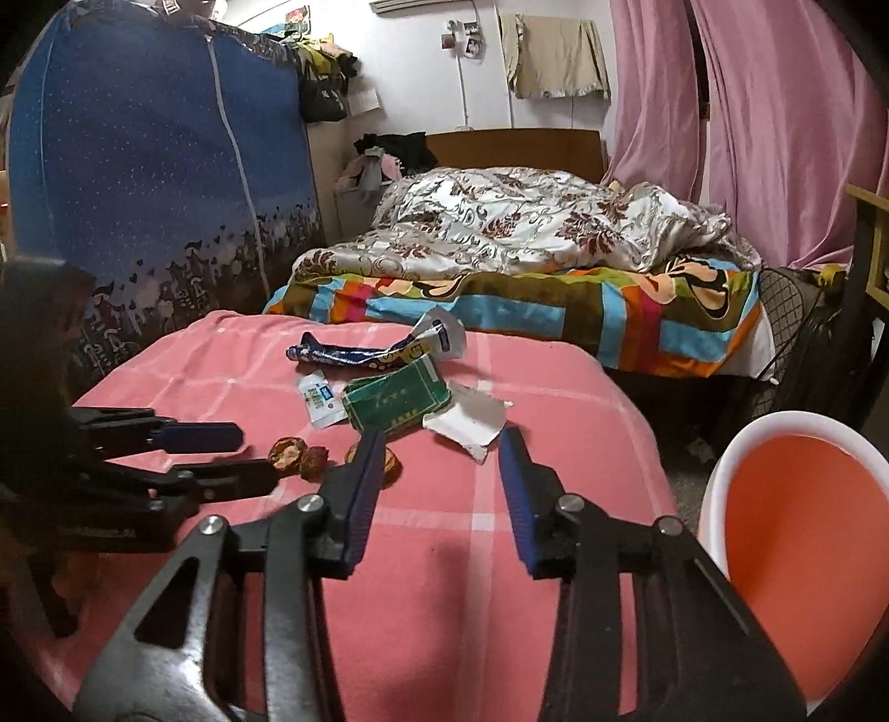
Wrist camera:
### In the real world, how wide is the green printed packet located at <393, 402>?
1) 0.8 inches
2) 2.1 inches
3) 3.6 inches
4) 1.3 inches
4

### How far does the green printed packet located at <393, 402> extend at its longest?
1) 2.5 inches
2) 0.7 inches
3) 1.3 inches
4) 4.5 inches
1

### I want to know how far the green printed packet located at <393, 402> is from the floral quilt located at <443, 221>.
1) 82.0 inches
2) 39.8 inches
2

